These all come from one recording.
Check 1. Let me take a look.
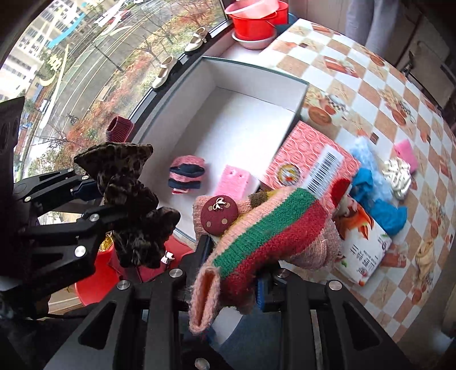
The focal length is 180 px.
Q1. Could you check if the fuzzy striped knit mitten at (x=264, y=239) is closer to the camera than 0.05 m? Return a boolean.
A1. False

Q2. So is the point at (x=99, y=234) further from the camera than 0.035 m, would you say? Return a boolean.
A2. True

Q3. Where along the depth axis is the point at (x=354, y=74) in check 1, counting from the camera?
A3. Roughly 0.280 m.

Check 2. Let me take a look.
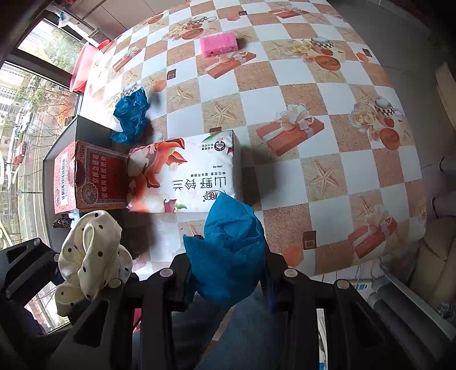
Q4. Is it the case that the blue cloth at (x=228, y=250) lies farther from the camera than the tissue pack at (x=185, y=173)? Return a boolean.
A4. False

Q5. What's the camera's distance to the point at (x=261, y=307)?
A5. Roughly 0.306 m.

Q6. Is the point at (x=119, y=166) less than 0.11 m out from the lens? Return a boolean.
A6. False

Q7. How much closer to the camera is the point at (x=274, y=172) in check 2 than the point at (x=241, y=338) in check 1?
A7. 0.056 m.

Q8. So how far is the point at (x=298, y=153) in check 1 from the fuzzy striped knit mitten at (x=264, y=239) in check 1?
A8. Roughly 0.103 m.

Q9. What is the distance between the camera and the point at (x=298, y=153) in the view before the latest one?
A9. Roughly 0.152 m.

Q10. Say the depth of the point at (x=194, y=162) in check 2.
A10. Roughly 0.192 m.

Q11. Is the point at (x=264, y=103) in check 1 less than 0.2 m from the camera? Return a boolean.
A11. False

